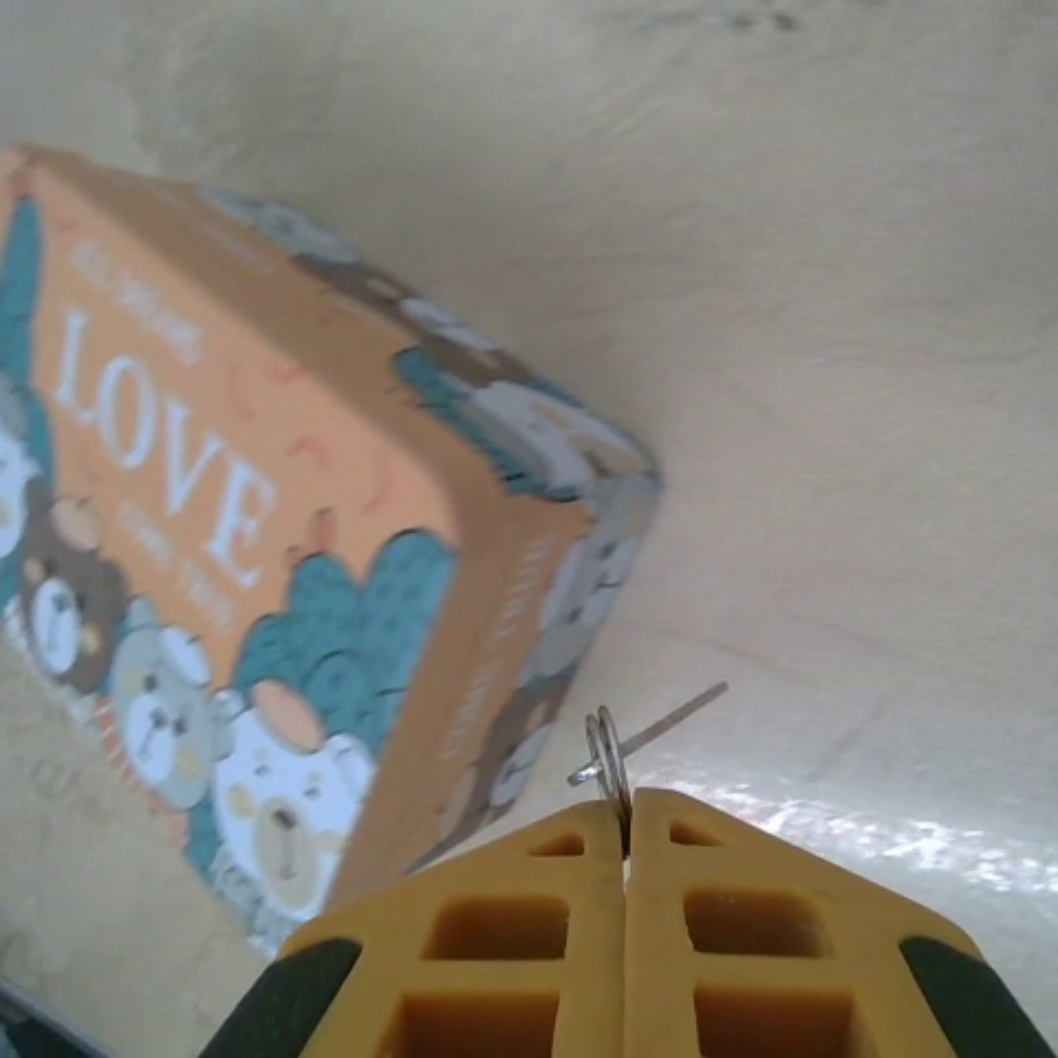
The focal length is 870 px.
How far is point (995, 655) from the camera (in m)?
0.170
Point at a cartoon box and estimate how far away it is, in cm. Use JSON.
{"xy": [305, 545], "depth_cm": 16.6}
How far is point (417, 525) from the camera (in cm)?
14.9
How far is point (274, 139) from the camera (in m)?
0.263
